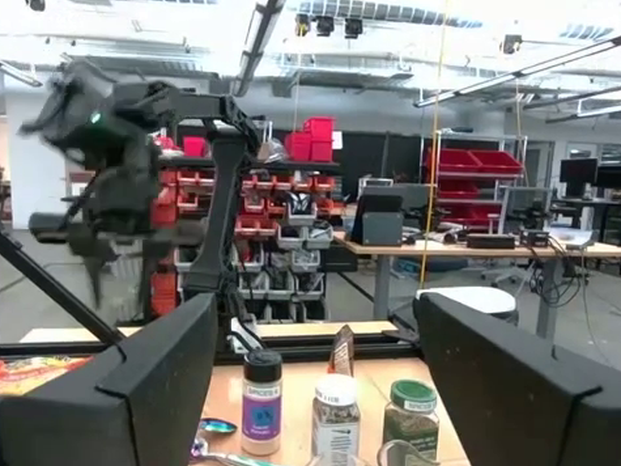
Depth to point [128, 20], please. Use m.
About 4.145 m
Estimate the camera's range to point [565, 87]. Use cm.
About 522.5 cm
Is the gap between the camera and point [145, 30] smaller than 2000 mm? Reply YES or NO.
NO
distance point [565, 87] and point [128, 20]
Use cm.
About 497.8 cm
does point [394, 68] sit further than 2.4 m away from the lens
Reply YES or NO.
YES
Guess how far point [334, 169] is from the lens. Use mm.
About 2343 mm
